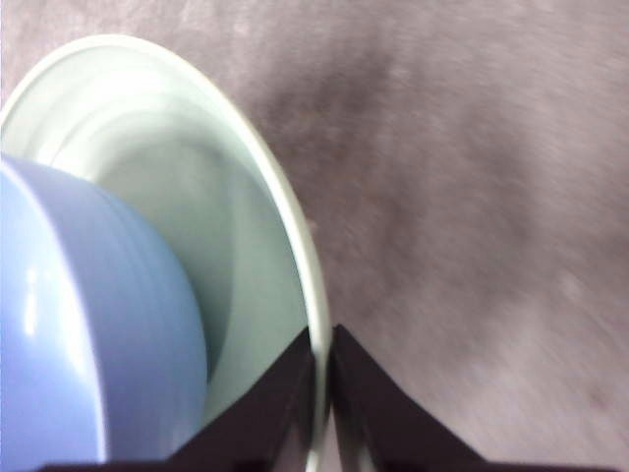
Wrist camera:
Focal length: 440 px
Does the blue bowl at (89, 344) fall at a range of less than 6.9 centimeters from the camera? no
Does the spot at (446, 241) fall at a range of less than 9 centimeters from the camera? no
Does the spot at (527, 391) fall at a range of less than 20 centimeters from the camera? yes
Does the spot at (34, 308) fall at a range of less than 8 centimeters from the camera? no
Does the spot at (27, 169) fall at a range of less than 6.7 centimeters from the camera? no
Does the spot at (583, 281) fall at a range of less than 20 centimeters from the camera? yes
